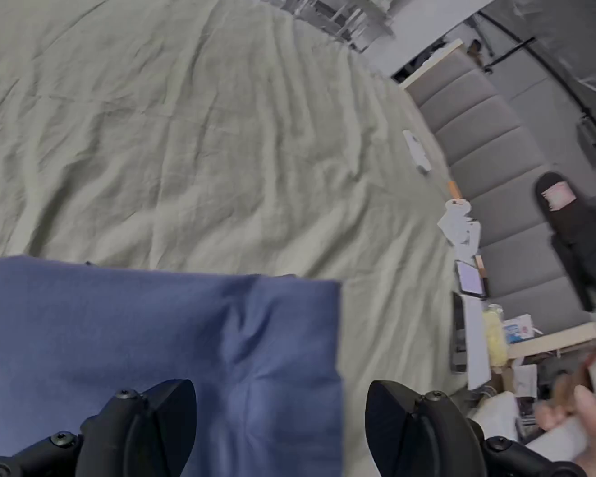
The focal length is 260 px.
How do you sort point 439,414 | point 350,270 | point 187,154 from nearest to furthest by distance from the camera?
1. point 439,414
2. point 187,154
3. point 350,270

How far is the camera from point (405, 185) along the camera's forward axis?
0.502 meters

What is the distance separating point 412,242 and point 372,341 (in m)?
0.219

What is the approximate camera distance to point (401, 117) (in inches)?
28.24

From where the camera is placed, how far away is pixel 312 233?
11.00 inches

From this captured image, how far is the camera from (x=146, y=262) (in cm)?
16.5

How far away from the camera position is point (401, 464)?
0.202 ft

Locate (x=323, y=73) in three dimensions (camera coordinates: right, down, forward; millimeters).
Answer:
(61, -374, 510)

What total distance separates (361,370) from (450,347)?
26.0cm

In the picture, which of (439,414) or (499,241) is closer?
(439,414)

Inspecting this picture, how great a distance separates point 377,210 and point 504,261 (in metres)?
0.557

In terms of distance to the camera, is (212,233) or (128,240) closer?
(128,240)

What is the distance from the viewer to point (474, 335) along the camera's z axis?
47.0 cm

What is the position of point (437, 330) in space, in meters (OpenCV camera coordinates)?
(0.236, 0.147, 0.373)

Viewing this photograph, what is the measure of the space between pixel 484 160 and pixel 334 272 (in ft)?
2.595

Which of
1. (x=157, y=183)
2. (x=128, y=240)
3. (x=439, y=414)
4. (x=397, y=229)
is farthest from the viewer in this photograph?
(x=397, y=229)

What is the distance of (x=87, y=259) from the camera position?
5.45 inches

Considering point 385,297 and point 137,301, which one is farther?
point 385,297

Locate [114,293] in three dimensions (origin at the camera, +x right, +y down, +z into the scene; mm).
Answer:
(-120, 33, 138)

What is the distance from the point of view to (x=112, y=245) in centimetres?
15.3

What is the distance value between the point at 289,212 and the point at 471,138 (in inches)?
33.58

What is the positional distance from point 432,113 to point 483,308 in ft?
2.483

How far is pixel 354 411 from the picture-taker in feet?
0.718
